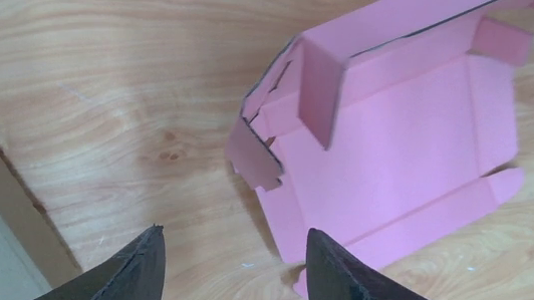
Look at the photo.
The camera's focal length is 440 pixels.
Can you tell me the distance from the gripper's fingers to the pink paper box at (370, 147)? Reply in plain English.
Something like 13 centimetres.
